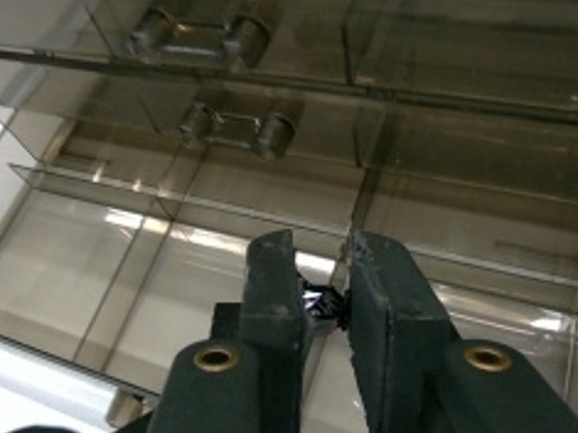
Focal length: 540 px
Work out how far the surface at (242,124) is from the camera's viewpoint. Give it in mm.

158 mm

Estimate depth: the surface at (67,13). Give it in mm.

147 mm

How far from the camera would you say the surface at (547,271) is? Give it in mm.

172 mm

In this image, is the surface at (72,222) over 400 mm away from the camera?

no

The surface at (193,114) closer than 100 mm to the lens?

no

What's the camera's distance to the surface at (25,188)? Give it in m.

0.234 m

